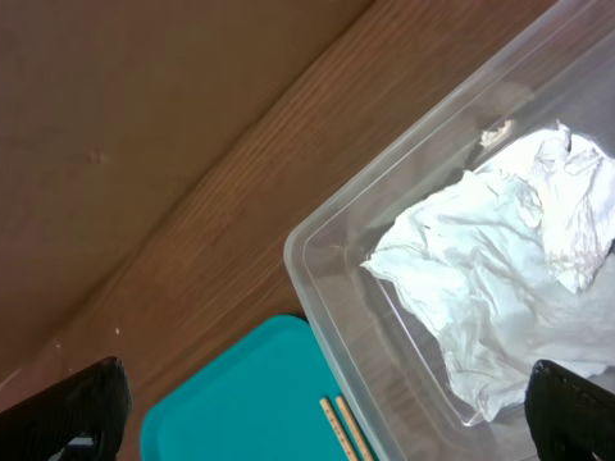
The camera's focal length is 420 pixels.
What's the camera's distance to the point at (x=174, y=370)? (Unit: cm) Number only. 51.5
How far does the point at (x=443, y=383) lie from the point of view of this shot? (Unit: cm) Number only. 31.9
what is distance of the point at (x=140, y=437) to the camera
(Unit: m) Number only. 0.508
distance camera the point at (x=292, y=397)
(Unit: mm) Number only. 406
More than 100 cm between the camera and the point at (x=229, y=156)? no
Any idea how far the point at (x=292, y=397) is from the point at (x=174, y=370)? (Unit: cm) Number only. 18.4
